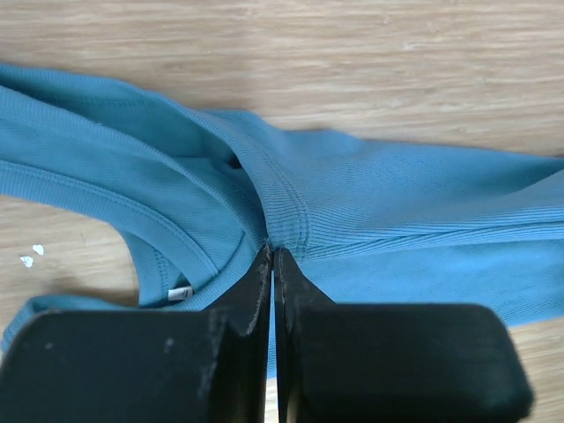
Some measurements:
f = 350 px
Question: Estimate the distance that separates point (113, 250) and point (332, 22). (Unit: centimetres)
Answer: 19.9

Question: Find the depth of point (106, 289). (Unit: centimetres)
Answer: 22.5

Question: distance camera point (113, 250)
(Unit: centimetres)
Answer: 22.0

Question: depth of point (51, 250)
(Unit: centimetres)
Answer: 21.4

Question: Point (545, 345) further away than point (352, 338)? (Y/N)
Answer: Y

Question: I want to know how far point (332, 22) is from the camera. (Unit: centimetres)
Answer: 21.3

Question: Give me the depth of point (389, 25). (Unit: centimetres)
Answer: 21.8

